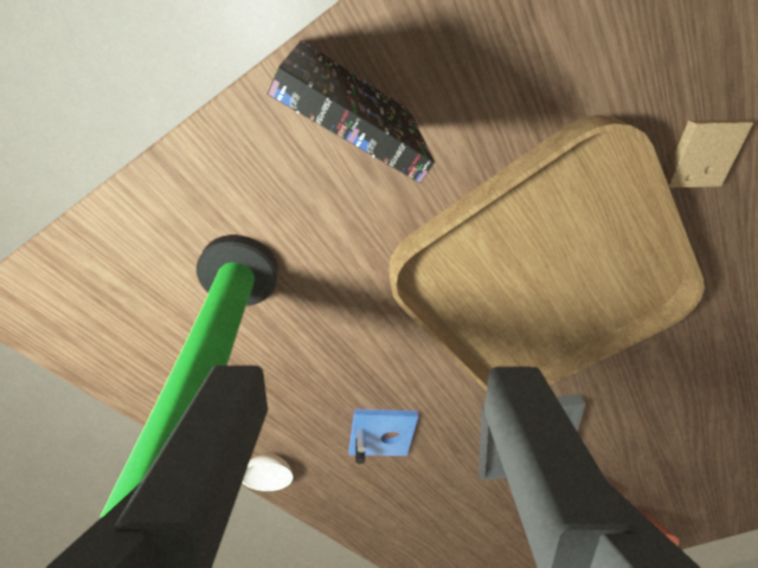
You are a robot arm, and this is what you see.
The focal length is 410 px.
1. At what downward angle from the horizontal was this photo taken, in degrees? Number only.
54
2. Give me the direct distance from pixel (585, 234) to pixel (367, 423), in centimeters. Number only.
42.1
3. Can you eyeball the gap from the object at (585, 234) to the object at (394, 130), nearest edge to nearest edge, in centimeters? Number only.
10.4
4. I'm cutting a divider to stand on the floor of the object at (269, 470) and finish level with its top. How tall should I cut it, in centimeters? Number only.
2.4
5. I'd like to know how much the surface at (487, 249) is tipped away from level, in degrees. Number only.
0
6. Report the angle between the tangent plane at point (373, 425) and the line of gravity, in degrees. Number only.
90
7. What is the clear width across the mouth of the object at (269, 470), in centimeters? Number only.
8.3
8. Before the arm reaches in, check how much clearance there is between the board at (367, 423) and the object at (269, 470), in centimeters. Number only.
10.1
